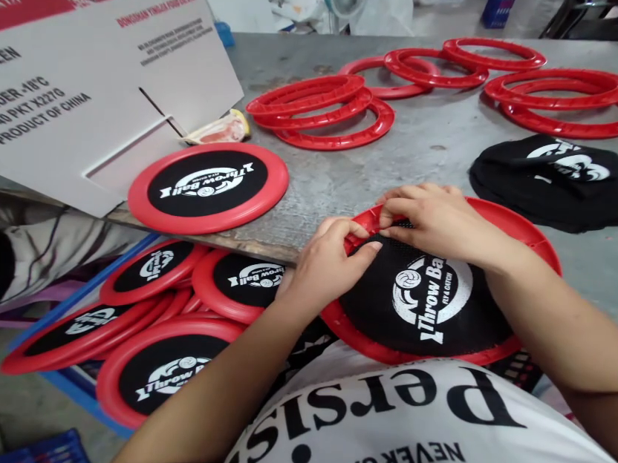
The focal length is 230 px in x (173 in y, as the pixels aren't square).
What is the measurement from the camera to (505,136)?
0.463 meters

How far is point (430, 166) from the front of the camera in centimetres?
44.7

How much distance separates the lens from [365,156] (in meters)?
0.492

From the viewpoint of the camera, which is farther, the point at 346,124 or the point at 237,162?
the point at 346,124

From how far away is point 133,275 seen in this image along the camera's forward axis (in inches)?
28.04

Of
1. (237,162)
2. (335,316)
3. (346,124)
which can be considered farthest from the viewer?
(346,124)

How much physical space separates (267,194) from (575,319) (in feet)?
1.473

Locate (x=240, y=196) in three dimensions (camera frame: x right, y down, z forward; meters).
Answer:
(-0.121, -0.083, 0.448)

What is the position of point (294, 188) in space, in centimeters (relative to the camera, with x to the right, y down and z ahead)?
(-2.6, -11.0, 46.8)

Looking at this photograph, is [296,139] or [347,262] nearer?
[347,262]

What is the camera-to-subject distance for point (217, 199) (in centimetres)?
45.4

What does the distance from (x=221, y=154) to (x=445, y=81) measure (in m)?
0.627

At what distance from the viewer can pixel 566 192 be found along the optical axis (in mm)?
322

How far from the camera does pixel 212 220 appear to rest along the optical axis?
0.438m

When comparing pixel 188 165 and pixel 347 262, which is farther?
pixel 188 165

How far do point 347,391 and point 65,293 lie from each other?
99.6 centimetres

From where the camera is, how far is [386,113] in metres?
0.540

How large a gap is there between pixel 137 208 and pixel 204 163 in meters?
0.169

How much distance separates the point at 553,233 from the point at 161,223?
0.657 m

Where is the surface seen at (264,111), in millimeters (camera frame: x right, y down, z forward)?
(-96, -358, 552)

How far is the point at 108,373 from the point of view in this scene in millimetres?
518

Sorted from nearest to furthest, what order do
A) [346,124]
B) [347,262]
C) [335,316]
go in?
1. [347,262]
2. [335,316]
3. [346,124]

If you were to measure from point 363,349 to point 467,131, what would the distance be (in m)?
0.613
